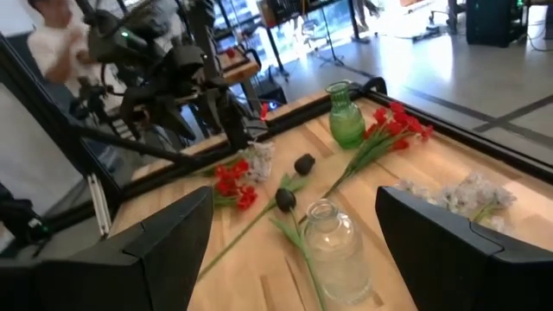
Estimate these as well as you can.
Query: Still short of the dark bud at (285, 197) after the jaws advance 20 cm straight ahead?
Result: yes
